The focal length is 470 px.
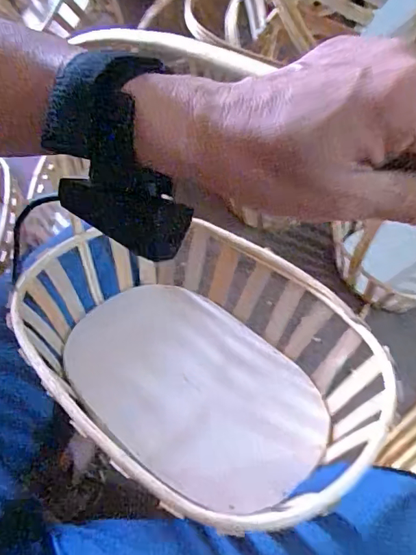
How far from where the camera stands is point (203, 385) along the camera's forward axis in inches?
21.40

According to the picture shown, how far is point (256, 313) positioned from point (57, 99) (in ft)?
1.432

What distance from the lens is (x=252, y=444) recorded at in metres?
0.498

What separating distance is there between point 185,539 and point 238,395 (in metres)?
0.168

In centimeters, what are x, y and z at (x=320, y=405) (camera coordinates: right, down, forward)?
(12.6, 14.5, 54.2)

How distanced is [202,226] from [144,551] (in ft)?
1.194

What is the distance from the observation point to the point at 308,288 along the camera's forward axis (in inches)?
21.19

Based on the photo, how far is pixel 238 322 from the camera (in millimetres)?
617

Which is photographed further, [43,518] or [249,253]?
[249,253]

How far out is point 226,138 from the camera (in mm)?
190

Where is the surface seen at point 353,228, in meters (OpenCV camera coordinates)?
(0.350, -0.118, 1.175)

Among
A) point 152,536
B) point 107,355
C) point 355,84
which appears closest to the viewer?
point 355,84

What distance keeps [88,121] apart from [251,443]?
0.391m

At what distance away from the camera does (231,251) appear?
1.972 feet

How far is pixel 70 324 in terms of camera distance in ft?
1.920

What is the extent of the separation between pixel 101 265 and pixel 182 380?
18.1cm

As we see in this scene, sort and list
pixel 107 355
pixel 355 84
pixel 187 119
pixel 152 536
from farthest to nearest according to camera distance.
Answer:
pixel 107 355 → pixel 152 536 → pixel 187 119 → pixel 355 84

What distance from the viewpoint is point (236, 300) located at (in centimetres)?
62.5

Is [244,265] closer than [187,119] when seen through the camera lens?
No

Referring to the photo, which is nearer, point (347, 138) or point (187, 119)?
point (347, 138)

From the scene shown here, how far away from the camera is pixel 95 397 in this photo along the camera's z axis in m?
0.531

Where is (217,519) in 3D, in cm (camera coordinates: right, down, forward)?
(0.6, 17.7, 34.4)

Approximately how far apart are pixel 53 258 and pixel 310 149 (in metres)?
0.425
